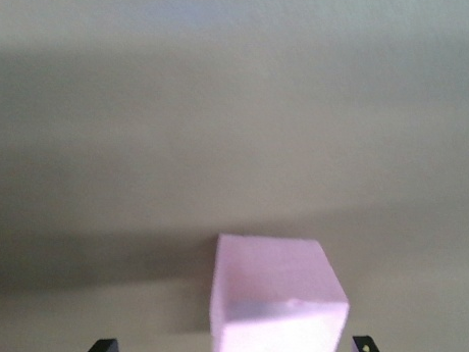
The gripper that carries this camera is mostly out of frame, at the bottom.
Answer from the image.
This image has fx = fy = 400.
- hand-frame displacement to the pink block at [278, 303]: 1.9 centimetres to the right; 0.7 centimetres up; 2.4 centimetres forward
